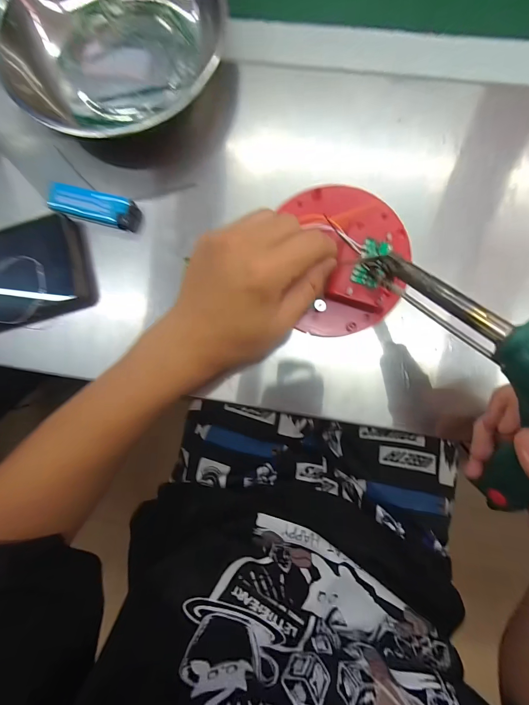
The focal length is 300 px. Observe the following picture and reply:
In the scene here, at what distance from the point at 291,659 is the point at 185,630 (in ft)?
0.288

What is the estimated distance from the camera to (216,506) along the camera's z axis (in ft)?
1.091

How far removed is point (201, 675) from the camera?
0.717 feet

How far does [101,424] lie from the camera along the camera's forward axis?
0.224m

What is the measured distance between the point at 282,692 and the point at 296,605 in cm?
6.1

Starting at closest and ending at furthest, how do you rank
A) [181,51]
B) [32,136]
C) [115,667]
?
[115,667]
[181,51]
[32,136]

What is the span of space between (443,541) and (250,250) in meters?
0.398

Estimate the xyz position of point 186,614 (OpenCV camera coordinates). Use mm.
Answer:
(-66, 222, 254)

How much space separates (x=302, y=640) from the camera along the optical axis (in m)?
0.254

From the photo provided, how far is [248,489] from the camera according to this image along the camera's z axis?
347mm

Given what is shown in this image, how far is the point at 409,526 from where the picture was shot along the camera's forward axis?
332mm

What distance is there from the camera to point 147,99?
0.866ft

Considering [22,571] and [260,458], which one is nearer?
[22,571]

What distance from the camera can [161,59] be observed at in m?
0.268

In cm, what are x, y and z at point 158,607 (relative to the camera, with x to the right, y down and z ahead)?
(-8.7, 21.1, 24.8)

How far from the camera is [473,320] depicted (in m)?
0.167

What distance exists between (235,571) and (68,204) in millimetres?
367

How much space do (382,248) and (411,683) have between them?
364 millimetres

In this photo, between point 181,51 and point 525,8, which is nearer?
point 181,51

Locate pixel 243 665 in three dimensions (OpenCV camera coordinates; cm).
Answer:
(-1.6, 23.4, 22.4)

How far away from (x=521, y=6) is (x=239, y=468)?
871mm

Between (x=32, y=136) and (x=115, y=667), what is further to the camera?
(x=32, y=136)

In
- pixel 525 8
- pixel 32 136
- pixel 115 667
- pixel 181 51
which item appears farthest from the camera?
pixel 525 8
